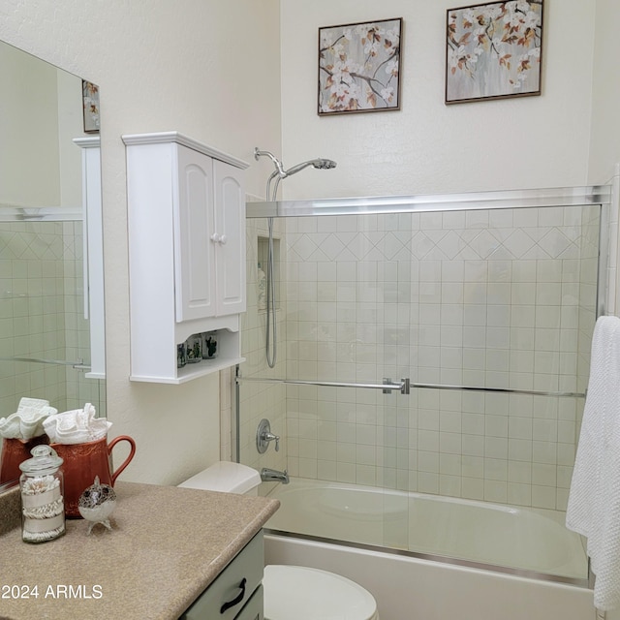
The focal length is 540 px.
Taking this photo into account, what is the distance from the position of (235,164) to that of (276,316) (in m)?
0.83

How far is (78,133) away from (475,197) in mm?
1515

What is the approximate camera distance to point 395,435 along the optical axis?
8.24ft

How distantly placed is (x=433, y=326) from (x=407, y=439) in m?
0.55

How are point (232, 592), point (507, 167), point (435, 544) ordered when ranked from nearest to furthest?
point (232, 592) → point (435, 544) → point (507, 167)

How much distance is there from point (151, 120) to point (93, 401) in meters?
0.97

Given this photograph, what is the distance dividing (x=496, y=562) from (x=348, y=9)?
294cm

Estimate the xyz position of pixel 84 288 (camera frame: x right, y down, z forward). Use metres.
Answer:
(-0.65, -0.06, 1.56)

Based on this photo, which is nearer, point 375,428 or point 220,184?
point 220,184

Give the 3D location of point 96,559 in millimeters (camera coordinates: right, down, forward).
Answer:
(-445, 520, 1116)

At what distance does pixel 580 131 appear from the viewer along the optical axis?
2.71 m

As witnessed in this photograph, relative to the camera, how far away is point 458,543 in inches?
93.9

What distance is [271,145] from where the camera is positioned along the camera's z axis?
3.05 meters

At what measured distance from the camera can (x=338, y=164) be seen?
10.3ft

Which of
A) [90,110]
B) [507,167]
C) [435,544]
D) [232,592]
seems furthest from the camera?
[507,167]

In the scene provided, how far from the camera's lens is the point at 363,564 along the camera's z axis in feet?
7.65

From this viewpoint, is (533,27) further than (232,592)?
Yes

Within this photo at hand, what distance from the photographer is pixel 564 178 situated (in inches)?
109

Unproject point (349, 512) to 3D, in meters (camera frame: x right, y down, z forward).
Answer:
(0.18, 0.95, 2.52)

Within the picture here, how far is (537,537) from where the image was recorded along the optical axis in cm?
239

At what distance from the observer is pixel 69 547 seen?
3.81 feet

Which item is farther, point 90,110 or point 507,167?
point 507,167

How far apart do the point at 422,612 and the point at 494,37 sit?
2788 millimetres
